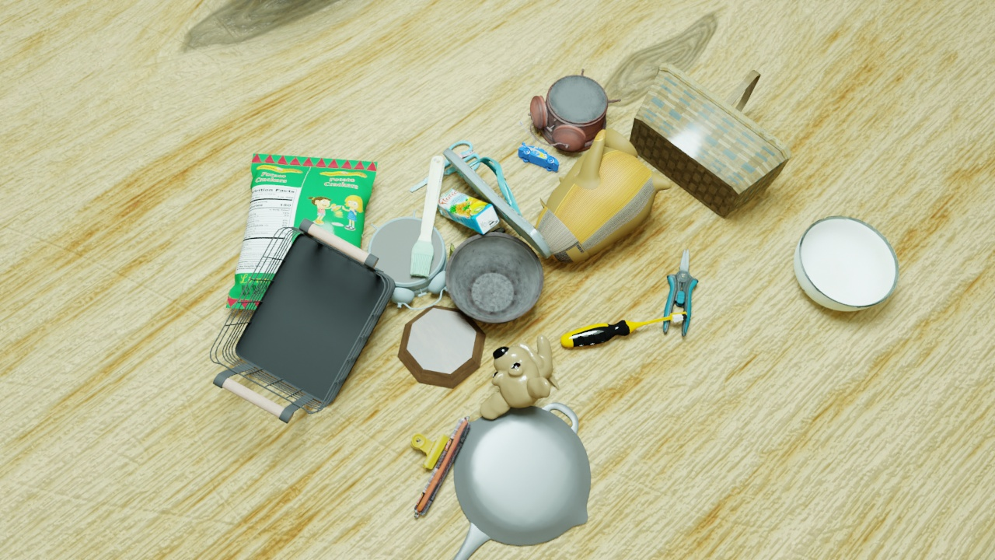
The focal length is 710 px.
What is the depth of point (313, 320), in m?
0.90
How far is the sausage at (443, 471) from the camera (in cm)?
99.0
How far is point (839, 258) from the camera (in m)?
1.08
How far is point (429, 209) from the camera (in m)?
1.10
